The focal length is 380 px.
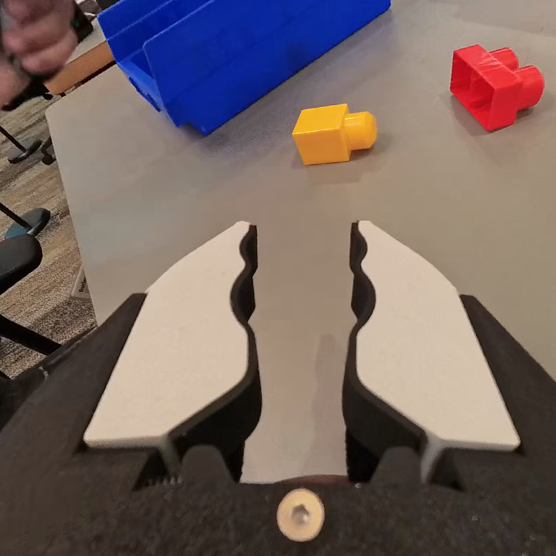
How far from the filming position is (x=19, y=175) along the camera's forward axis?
251.2cm

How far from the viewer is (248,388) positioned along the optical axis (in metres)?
0.07

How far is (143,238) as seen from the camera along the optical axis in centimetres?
33.3

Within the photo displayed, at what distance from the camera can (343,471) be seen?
0.17m

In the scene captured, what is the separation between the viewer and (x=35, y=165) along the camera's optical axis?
8.288ft

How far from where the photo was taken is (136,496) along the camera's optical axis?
5.5 centimetres

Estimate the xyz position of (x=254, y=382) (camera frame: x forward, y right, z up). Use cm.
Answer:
(7.5, -0.4, -2.0)

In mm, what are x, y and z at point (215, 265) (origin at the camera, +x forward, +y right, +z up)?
(103, -16, 4)

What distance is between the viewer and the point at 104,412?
7.0cm

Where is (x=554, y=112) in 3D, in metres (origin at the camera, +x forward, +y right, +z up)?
(0.235, 0.188, 0.113)

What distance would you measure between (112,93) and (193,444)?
638 millimetres

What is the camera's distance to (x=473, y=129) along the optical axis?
25.5 cm

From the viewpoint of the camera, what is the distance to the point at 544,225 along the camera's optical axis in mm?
196
